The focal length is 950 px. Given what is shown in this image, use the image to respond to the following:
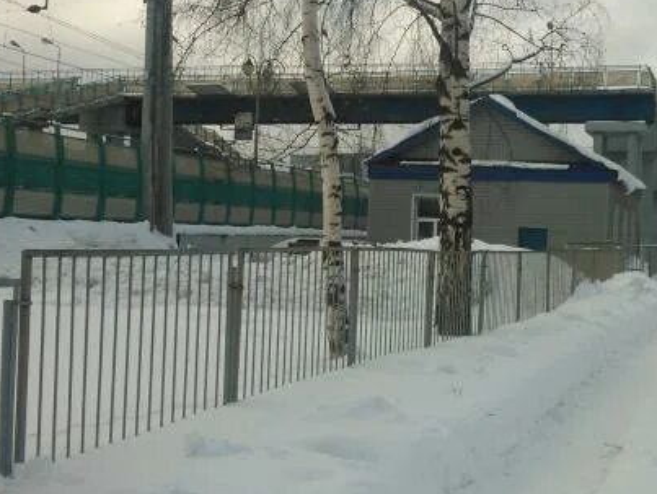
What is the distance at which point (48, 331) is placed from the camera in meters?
5.30

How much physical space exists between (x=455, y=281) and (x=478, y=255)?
1.10m

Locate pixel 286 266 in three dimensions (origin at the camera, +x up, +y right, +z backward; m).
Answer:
(-0.16, -0.34, -7.78)

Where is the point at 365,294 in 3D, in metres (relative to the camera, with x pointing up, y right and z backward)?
(-0.45, 0.36, -9.07)

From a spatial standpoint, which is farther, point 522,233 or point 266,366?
point 522,233

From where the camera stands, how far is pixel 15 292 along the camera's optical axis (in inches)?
189

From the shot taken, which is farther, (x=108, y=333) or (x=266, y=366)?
(x=266, y=366)

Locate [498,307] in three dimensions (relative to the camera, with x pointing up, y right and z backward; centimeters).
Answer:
(-85, 238, -1324)

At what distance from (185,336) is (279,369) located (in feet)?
4.79

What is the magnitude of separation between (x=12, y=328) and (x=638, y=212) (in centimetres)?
4101

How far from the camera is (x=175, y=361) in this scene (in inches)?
239

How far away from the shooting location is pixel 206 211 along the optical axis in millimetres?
38226

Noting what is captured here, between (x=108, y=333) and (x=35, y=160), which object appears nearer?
(x=108, y=333)

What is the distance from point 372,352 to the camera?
9.33 m

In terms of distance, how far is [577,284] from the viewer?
65.4ft

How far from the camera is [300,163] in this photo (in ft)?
188

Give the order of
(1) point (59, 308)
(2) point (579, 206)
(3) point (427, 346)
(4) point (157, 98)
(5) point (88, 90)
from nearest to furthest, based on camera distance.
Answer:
(1) point (59, 308) < (3) point (427, 346) < (4) point (157, 98) < (2) point (579, 206) < (5) point (88, 90)

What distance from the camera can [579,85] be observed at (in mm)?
38856

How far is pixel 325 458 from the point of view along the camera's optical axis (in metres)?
5.56

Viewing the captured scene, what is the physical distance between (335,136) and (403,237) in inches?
914

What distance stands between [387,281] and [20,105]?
1682 inches

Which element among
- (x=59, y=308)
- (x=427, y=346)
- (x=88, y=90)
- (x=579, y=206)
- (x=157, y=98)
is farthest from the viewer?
(x=88, y=90)

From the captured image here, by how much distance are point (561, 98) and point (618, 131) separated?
11.8ft
